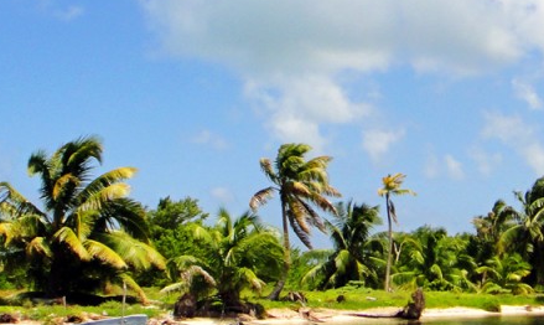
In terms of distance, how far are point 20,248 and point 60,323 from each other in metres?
8.76

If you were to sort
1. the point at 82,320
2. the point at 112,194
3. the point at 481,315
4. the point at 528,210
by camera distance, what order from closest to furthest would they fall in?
the point at 82,320
the point at 112,194
the point at 481,315
the point at 528,210

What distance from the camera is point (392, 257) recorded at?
5064 cm

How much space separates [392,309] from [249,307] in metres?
9.30

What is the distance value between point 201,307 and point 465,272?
84.7ft

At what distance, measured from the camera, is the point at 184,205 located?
6094 centimetres

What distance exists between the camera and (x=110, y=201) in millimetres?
36849

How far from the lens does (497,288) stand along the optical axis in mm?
52586

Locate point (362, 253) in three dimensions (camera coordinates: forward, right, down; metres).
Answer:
(50.37, 6.26, 6.29)

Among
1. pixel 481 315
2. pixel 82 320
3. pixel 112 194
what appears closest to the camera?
pixel 82 320

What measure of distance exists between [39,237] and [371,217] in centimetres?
2182

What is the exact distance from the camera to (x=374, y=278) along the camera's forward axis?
4959 cm

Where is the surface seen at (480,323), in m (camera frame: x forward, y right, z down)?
(38.50, 11.19, 8.71)

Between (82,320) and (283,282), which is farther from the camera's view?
(283,282)

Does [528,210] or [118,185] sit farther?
[528,210]

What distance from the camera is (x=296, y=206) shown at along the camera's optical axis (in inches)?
1601

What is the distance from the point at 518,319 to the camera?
41044mm

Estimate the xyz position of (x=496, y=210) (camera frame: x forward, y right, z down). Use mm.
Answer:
(62924, 19758, 4277)

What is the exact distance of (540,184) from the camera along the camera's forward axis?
180 feet

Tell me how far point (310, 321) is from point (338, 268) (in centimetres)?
1235

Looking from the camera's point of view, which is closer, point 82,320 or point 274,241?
point 82,320

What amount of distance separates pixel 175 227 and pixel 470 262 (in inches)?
887

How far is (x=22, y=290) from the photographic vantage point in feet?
128
